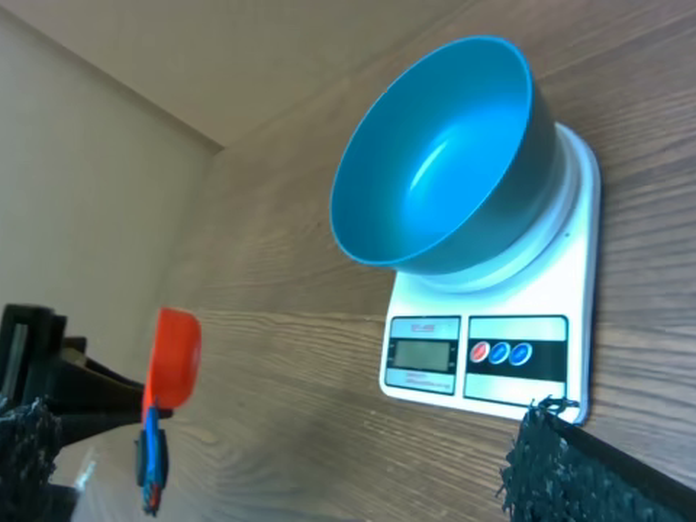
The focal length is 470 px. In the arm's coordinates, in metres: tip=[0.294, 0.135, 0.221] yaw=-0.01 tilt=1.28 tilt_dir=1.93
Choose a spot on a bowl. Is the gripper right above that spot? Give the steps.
Bowl: at (444, 181)
Going straight down, the gripper lands: below the image
Offset right in the image ~ -0.043 m
Offset up in the image ~ 0.250 m
Image right, in the arm's axes = (cos(yaw), sin(yaw)) = (cos(-0.01), sin(-0.01)) = (1.000, -0.010)
Image up, in the arm's axes = (-sin(yaw), cos(yaw)) = (0.010, 1.000)
Move = offset right * image right + offset up * image up = -0.043 * (1.000, -0.010) + 0.250 * (0.010, 1.000) = (-0.040, 0.250) m
New position = tip + move = (0.294, 0.135) + (-0.040, 0.250) = (0.254, 0.385) m
Length of the move = sqrt((-0.040)**2 + 0.250**2) = 0.253 m
Lined up (within 0.02 m)? 0.253 >= 0.02, so no
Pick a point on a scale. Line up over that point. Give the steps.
Scale: at (486, 350)
Going straight down, the gripper lands: below the image
Offset right in the image ~ -0.058 m
Offset up in the image ~ 0.115 m
Image right, in the arm's axes = (cos(yaw), sin(yaw)) = (cos(-0.01), sin(-0.01)) = (1.000, -0.010)
Image up, in the arm's axes = (-sin(yaw), cos(yaw)) = (0.010, 1.000)
Move = offset right * image right + offset up * image up = -0.058 * (1.000, -0.010) + 0.115 * (0.010, 1.000) = (-0.057, 0.116) m
New position = tip + move = (0.294, 0.135) + (-0.057, 0.116) = (0.237, 0.251) m
Length of the move = sqrt((-0.057)**2 + 0.116**2) = 0.129 m
Lined up already (within 0.02 m)? 0.129 >= 0.02, so no
